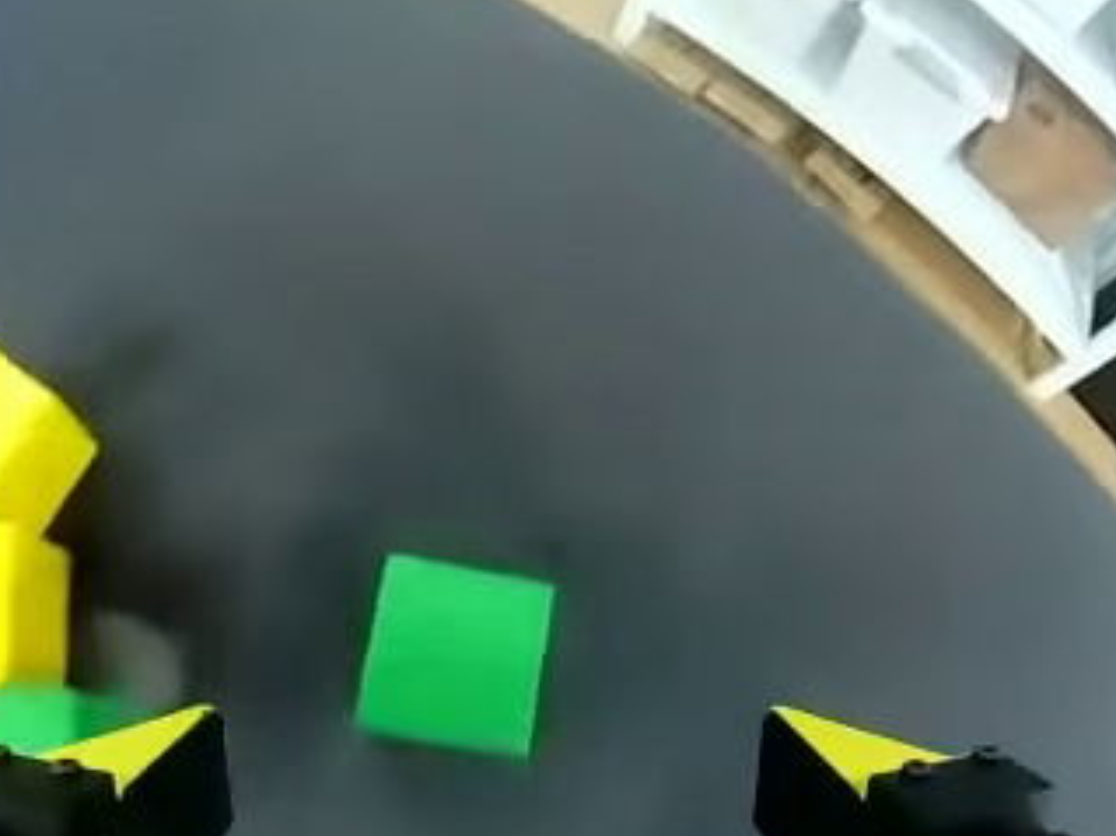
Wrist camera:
Give your best guess for how wide the lone green plastic cube seen at (456, 659) is.
Answer:
3 cm.
Give the depth of the lone green plastic cube seen at (456, 659) relative to the camera.
Answer:
12 cm.
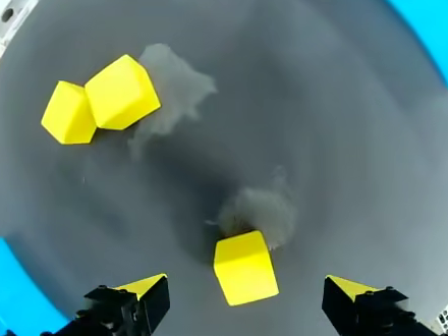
Give your best guess for how wide the lone yellow cube seen at (245, 268) is.
Answer:
3 cm.
Give the depth of the lone yellow cube seen at (245, 268) relative to the camera.
Answer:
11 cm.
